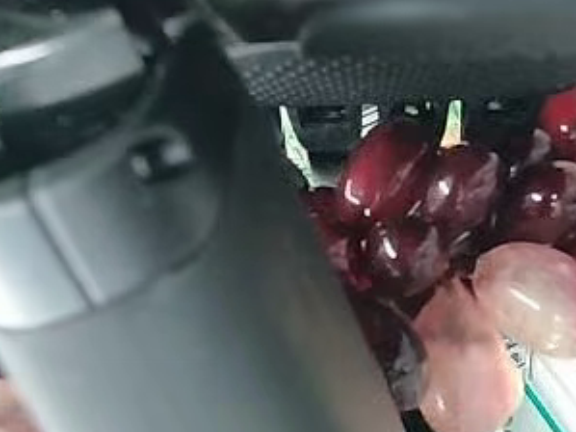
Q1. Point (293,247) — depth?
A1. ~2.5 in.

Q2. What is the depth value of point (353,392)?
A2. ~2.7 in.

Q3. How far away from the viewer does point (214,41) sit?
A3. ~2.4 in.

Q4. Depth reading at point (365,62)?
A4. ~2.7 in.

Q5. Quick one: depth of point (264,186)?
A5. ~2.4 in.

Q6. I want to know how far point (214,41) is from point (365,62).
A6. ~0.7 in.

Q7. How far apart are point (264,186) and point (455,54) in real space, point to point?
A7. ~1.0 in.

